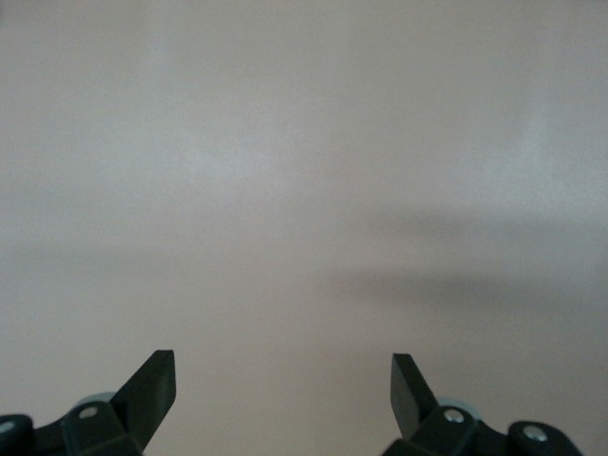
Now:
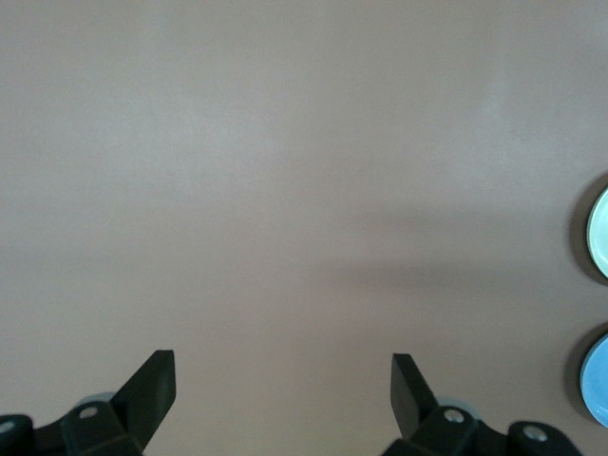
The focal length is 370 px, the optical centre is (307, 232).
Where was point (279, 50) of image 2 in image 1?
[288, 83]
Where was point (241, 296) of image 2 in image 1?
[240, 354]
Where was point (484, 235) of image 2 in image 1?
[520, 294]
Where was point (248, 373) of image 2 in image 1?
[246, 440]
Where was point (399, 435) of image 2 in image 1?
on the gripper
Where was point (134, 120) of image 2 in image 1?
[128, 157]
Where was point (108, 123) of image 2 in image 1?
[101, 160]
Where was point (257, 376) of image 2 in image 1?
[256, 444]
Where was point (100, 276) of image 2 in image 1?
[87, 326]
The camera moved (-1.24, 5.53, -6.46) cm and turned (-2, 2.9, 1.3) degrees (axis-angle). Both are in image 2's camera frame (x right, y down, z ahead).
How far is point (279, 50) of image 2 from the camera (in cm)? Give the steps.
Match in image 1: (288, 83)
Lens distortion: small
Corrected for the turn = (288, 83) rotated by (2, -2.9, -1.3) degrees = (265, 68)
Shift in y = 68 - 50 = 18 px
Pixels from centre = 68 - 232 = -164 px
Depth = (focal length * move down - pixels from centre * move ahead) / shift = (370 * 5.53 - (-164) * (-6.46)) / 18 = (2046.1 - 1059.44) / 18 = 986.66 / 18 = 54.8 cm
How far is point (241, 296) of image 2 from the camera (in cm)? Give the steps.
Match in image 1: (240, 354)
Lens distortion: small
Corrected for the turn = (240, 354) rotated by (2, -2.9, -1.3) degrees = (224, 343)
Shift in y = 343 - 296 = 47 px
Pixels from centre = 343 - 232 = 111 px
Depth = (focal length * move down - pixels from centre * move ahead) / shift = (370 * 5.53 - 111 * (-6.46)) / 47 = (2046.1 - (-717.06)) / 47 = 2763.16 / 47 = 58.8 cm
